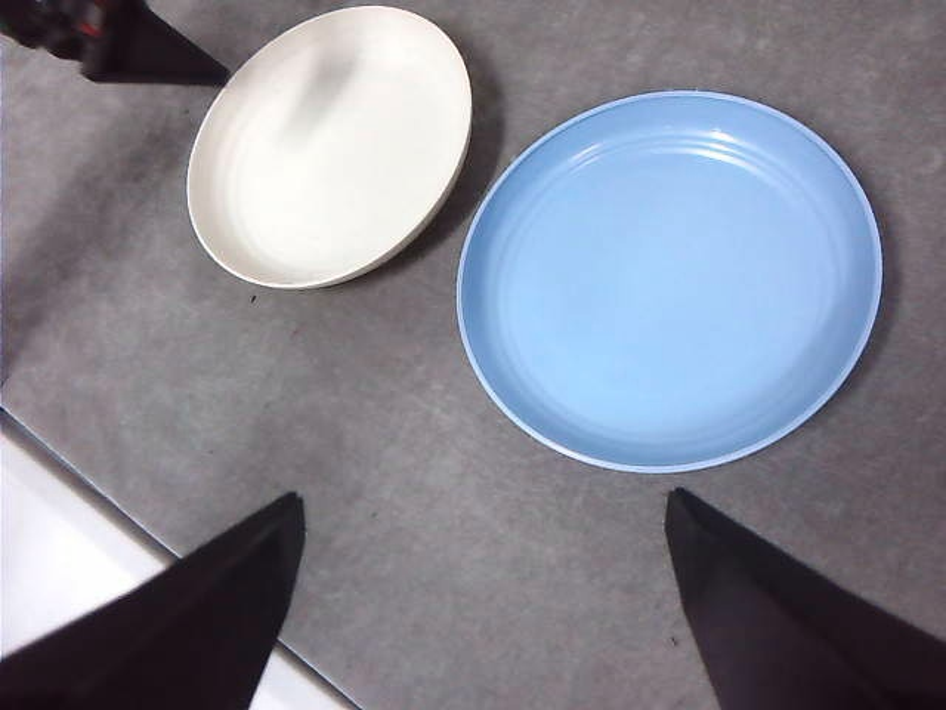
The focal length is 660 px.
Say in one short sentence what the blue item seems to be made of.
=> It seems to be made of smooth, slightly glossy plastic.
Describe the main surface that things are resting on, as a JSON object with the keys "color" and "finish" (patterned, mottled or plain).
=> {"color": "grey", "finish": "mottled"}
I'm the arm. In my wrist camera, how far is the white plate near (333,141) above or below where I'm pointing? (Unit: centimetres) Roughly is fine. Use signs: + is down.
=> -4
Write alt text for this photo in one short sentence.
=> Two empty round dishes seen from above, with dark gripper fingers at the edges of the view.
